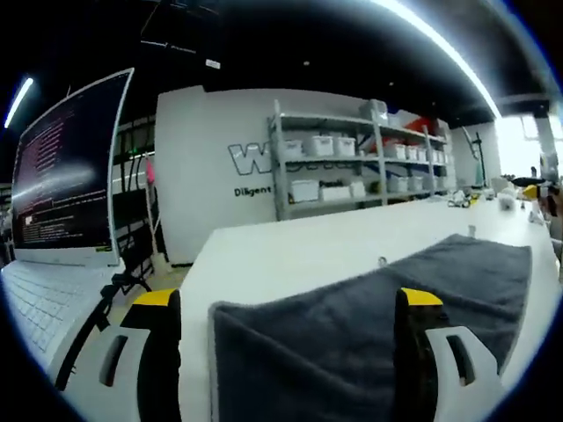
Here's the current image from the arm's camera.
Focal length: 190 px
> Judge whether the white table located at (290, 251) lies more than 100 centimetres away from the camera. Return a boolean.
false
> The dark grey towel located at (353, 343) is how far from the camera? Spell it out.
seventeen centimetres
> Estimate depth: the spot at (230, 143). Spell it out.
two hundred forty-nine centimetres
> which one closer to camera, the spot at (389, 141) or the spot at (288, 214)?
the spot at (288, 214)
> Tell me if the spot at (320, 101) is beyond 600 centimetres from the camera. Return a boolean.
false
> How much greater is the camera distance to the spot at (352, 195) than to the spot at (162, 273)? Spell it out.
sixty-four centimetres
